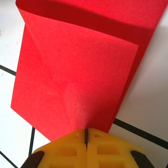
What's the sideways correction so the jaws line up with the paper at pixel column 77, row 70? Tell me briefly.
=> Roughly 0.6 cm left.
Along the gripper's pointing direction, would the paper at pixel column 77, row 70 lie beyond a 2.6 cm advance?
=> No.
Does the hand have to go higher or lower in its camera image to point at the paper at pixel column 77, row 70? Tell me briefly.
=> Move the hand up.
